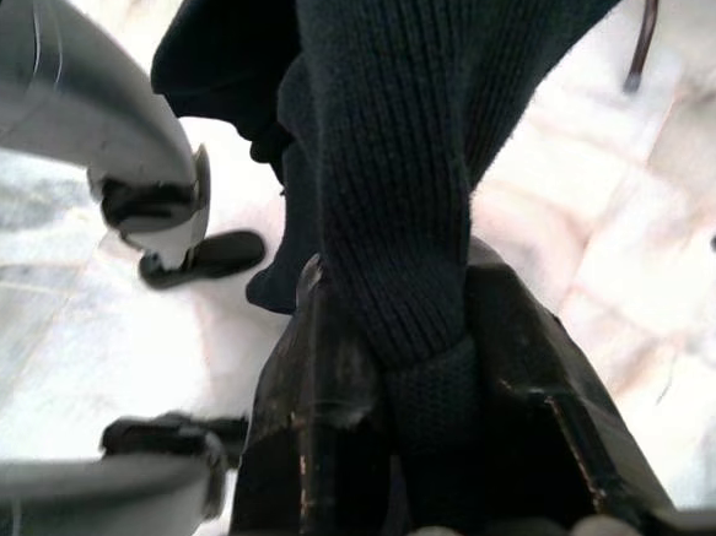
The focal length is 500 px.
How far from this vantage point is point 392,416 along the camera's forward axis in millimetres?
61

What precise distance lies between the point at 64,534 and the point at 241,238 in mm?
560

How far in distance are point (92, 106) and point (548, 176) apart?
75.5cm

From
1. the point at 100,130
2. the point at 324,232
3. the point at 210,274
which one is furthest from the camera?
the point at 210,274

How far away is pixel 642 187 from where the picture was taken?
2.843 ft

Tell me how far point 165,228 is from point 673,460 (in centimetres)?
80.1

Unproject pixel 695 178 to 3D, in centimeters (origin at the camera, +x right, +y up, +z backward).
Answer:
(60.6, 16.1, -87.6)

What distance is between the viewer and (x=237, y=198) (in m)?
0.816

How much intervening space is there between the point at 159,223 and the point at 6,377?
0.498m

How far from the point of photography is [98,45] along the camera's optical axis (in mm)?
293

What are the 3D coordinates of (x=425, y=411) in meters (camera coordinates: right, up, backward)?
(0.008, -0.018, -0.061)

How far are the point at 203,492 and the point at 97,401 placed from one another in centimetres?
43.2

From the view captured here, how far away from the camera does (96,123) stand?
308mm

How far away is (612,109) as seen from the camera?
90.6 centimetres

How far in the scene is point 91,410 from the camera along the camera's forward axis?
731 mm

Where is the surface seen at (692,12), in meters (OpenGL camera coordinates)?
(0.656, 0.502, -0.964)

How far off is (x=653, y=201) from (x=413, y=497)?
960 millimetres

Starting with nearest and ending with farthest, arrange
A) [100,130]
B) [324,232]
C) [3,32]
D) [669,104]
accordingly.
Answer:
[324,232] → [3,32] → [100,130] → [669,104]

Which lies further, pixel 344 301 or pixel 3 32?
pixel 3 32

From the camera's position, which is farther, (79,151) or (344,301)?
(79,151)

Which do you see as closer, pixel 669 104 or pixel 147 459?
pixel 147 459

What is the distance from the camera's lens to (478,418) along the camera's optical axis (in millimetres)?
62

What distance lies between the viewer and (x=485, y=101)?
6.3 cm
